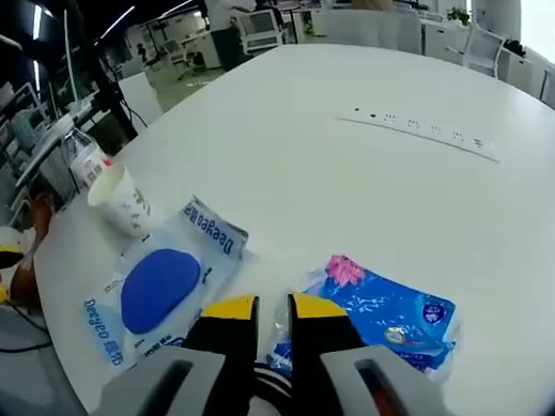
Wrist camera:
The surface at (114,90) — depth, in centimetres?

44.0 centimetres

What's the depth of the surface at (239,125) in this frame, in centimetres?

39.0 centimetres

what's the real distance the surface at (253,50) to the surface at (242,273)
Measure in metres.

3.007 metres

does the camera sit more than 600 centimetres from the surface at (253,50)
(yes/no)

no

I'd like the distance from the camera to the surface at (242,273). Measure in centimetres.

21.0 centimetres

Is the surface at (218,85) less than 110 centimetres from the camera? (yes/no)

yes

